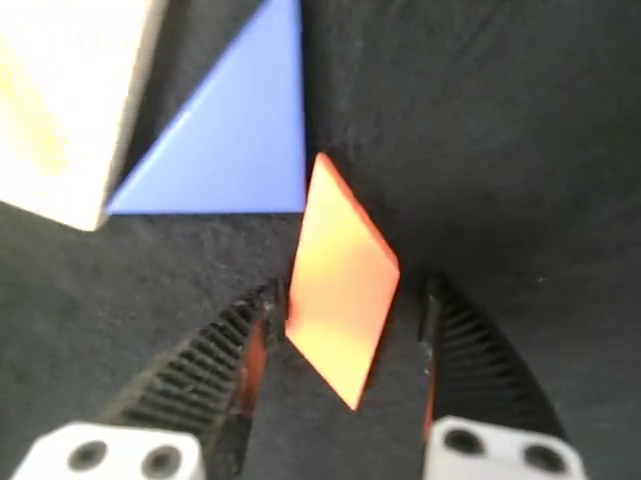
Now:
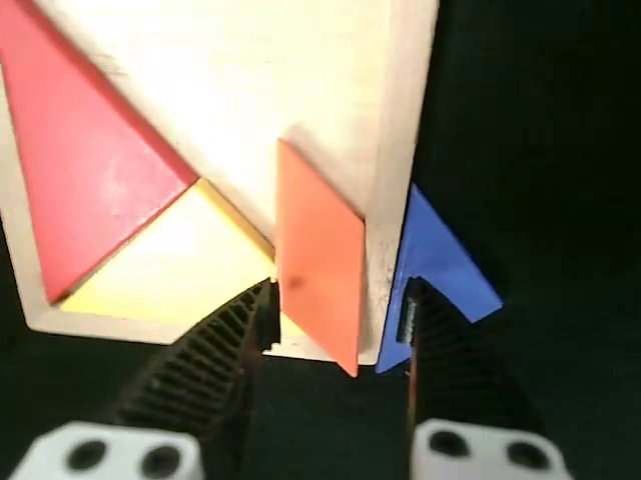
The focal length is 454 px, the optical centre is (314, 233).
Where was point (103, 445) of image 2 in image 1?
on the gripper
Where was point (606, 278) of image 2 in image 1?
[395, 213]
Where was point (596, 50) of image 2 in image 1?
out of view
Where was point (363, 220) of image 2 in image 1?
moved
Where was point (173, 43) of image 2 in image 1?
out of view
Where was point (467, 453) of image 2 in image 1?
on the gripper
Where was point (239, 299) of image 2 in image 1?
on the gripper
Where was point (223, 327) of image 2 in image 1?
on the gripper
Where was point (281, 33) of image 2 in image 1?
out of view
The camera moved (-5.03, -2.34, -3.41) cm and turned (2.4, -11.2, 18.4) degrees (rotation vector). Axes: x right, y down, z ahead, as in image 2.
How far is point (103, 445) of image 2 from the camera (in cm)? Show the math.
Match in image 1: it moves with the camera, so can't triangulate
Estimated depth ≈ 7.4 cm
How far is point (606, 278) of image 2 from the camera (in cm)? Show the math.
Match in image 1: (395, 213)
Lens distortion: small
Without the rotation = (395, 213) rotated by (-2.4, 11.2, -18.4) degrees = (481, 191)
Parallax in x = 481 - 606 = -125 px
Pixels from centre = 481 - 314 = 167 px
Depth = (focal length × move right - pixels from centre × move ahead) / parallax = (454 × (-5.03) - 167 × (-3.41)) / (-125) = (-2283.62 - (-569.47)) / (-125) = -1714.15 / (-125) = 13.7 cm
